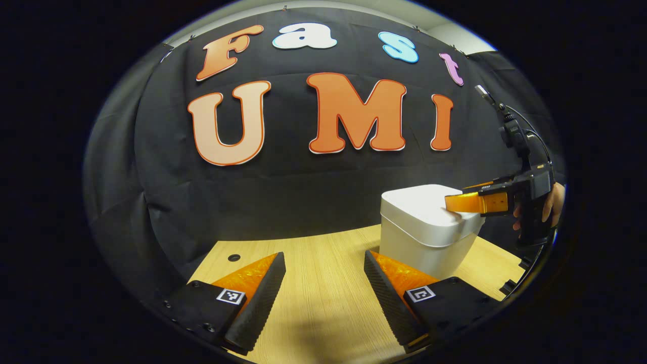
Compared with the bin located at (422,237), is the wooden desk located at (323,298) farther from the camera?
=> yes
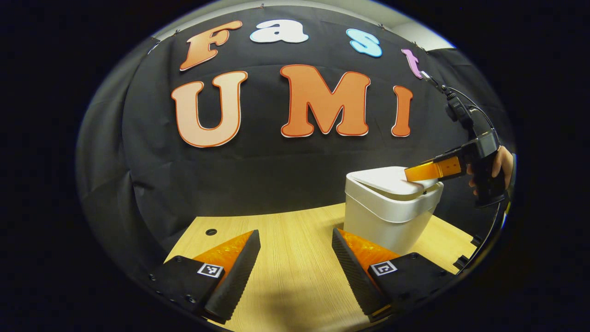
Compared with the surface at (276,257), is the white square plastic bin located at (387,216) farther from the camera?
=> no
